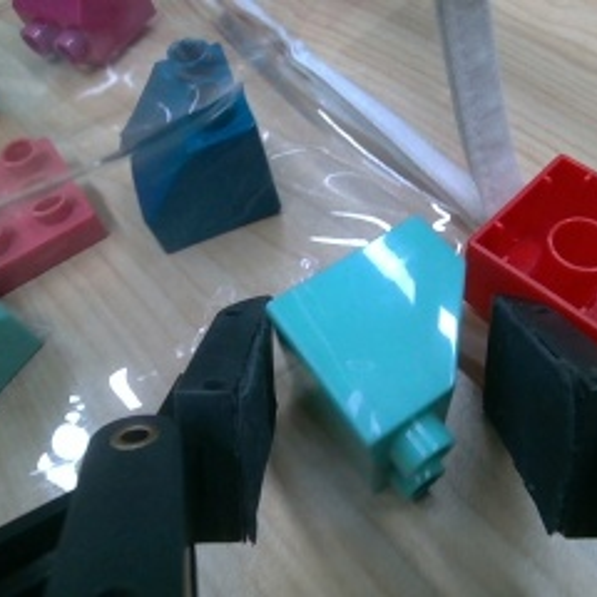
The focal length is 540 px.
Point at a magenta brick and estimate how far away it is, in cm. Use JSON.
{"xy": [78, 31], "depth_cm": 16.6}
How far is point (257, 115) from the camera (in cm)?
15.8
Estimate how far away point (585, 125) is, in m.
0.146
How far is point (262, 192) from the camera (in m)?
0.130
